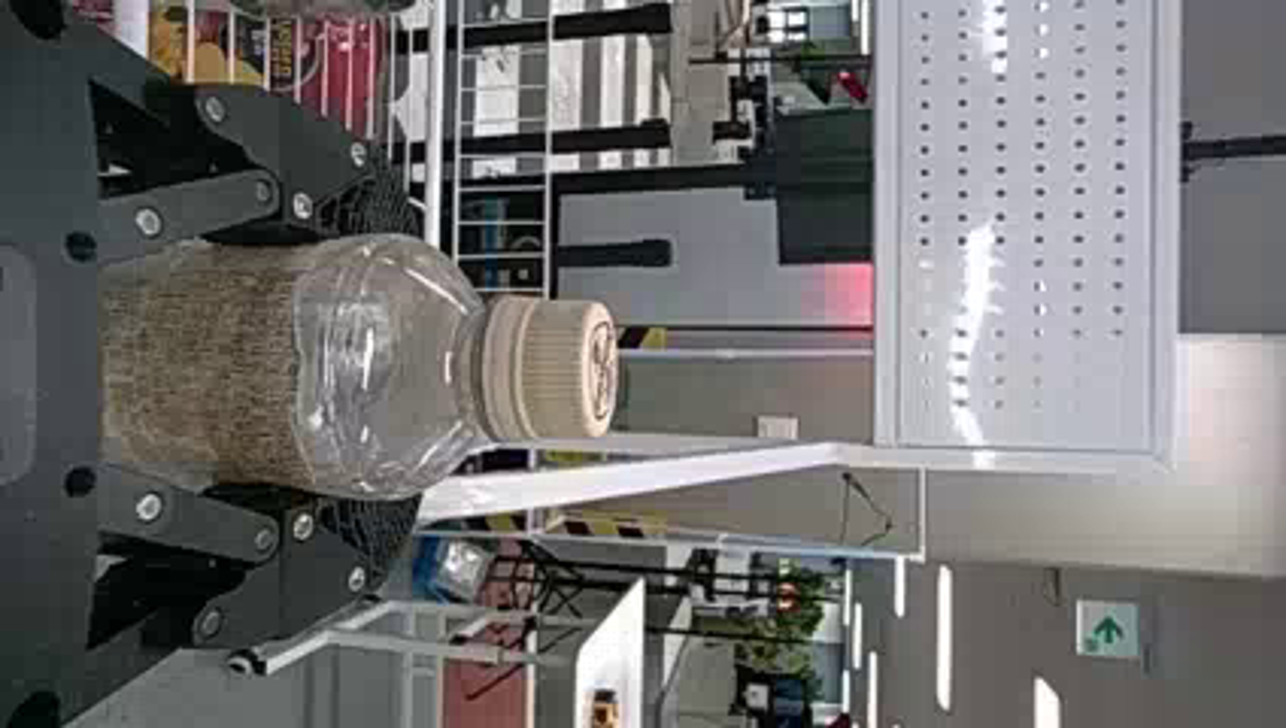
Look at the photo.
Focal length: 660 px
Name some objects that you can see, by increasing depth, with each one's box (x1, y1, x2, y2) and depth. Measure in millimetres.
- white perforated metal shelf: [877, 0, 1180, 470], 448 mm
- white table: [227, 579, 646, 728], 1508 mm
- green exit sign: [1077, 601, 1140, 661], 2679 mm

